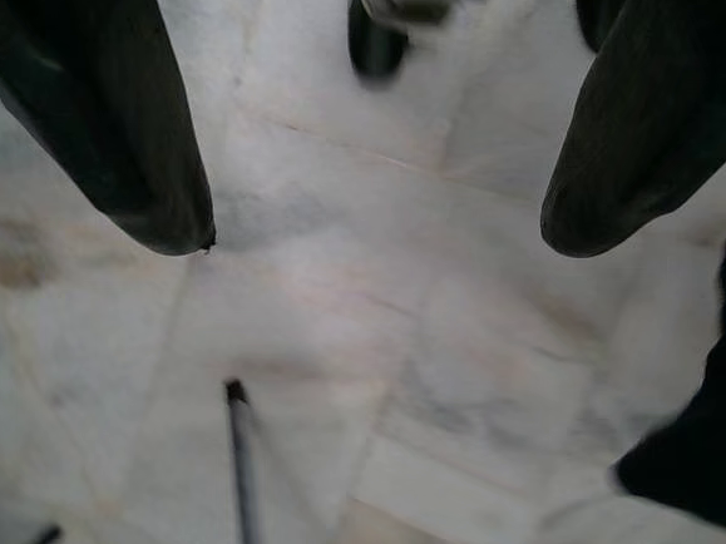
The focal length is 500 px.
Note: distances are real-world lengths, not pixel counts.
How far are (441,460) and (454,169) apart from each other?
1.380 ft

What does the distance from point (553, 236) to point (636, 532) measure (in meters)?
0.93

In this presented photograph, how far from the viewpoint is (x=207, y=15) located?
1.928 ft

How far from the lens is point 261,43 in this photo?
0.60 m

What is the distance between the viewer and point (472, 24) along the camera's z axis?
601mm

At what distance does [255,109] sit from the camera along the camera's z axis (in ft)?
2.02

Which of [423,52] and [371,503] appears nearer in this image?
[423,52]

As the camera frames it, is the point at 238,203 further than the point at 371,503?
No

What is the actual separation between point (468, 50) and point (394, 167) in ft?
0.53

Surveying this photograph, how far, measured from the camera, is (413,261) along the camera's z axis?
2.185 ft

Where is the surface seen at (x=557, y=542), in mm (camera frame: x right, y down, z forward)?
(318, 442, 801)

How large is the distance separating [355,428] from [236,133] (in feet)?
1.41

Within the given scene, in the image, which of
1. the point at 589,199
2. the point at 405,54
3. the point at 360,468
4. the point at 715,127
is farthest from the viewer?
the point at 360,468

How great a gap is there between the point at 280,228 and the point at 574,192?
1.908 ft

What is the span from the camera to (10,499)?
0.78 meters

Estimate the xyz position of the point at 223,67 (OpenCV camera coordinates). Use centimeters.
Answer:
(-16.5, -24.3, 60.3)

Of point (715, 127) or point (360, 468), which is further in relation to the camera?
point (360, 468)

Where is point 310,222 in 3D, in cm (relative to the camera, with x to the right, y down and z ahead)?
(-6.7, -6.3, 65.1)

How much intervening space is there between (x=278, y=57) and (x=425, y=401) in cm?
49.1

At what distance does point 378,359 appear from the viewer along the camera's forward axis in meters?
0.69

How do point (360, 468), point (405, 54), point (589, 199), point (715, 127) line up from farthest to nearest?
point (360, 468)
point (405, 54)
point (589, 199)
point (715, 127)

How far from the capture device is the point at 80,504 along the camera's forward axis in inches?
30.35

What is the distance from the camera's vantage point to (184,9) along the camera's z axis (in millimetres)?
585
